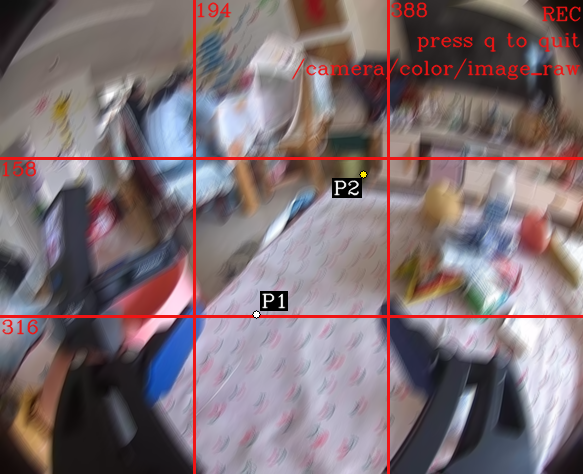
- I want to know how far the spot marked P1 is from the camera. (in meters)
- 0.28 metres
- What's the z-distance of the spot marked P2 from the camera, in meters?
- 1.51 metres
